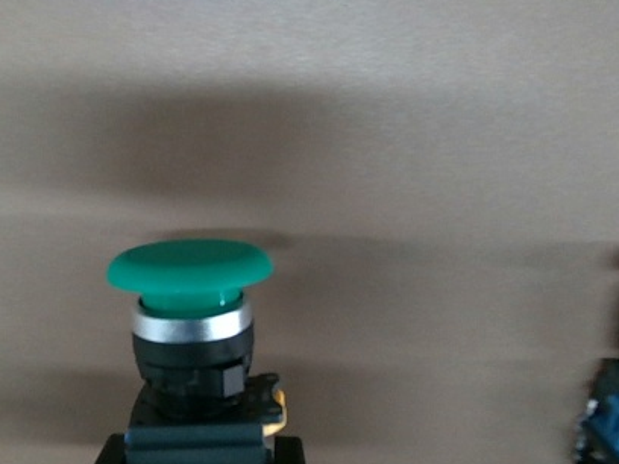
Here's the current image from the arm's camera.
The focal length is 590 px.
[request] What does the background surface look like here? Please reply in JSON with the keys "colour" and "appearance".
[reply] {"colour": "beige-brown", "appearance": "plain, with soft shadows"}
[request] distance from camera to the spot at pixel (258, 263)?
[reply] 14.5 cm
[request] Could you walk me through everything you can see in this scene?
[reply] A green mushroom-shaped push button with a silver ring and a black body stands toward the lower left, with a small yellow-orange part near its base. Behind it is a plain beige-brown surface with soft shadows across it. At the lower right edge, a dark object with some blue on it is only partly in view.
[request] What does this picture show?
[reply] It shows a green mushroom-head push button with a silver collar and black body against a plain beige-brown surface, with part of a dark and blue object at the right edge.
